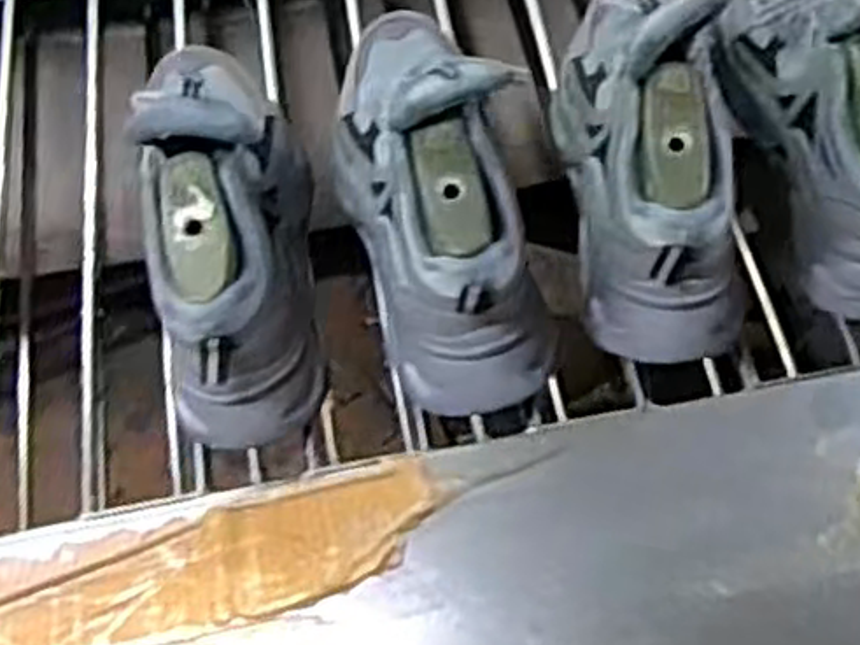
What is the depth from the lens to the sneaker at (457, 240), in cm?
75.3
